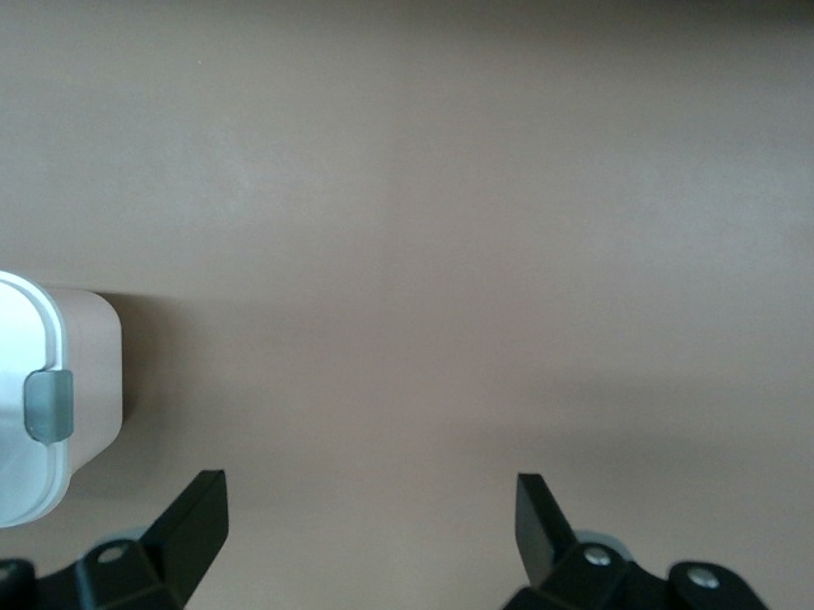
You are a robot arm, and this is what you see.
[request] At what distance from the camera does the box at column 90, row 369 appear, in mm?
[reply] 499 millimetres
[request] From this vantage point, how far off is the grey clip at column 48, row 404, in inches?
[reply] 16.7 inches
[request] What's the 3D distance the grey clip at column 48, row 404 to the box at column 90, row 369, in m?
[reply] 0.080 metres
